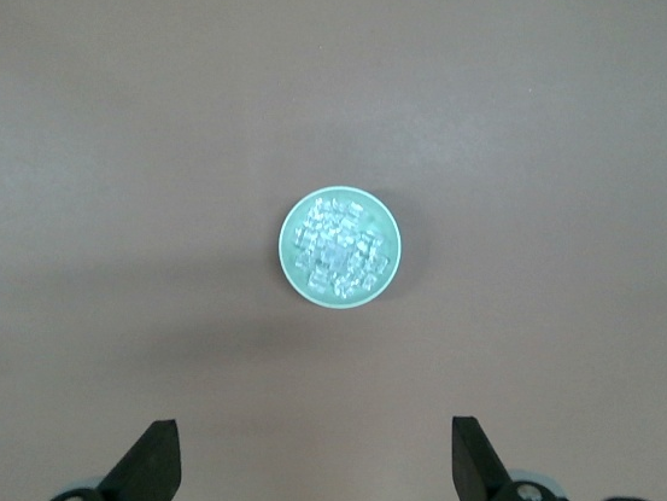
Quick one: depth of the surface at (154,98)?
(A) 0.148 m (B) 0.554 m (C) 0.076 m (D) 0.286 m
B

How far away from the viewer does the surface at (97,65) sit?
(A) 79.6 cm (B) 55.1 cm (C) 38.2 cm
B

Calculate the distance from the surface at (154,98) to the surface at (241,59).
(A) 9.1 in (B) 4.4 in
B

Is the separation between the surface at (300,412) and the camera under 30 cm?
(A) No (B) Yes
A

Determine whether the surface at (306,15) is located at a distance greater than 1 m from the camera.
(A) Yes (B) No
B

